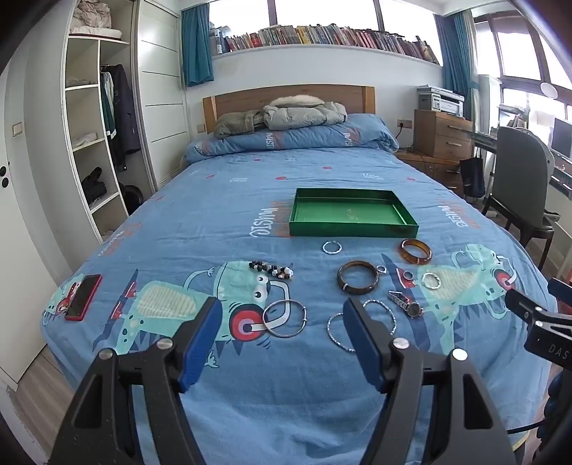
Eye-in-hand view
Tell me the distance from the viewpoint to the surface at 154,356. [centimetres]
6.4 cm
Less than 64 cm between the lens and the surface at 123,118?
no
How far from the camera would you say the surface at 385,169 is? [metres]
0.946 m
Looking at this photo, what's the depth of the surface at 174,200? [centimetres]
79.5 cm
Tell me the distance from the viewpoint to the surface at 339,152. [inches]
49.8 in
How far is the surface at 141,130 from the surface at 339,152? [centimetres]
139.0 cm
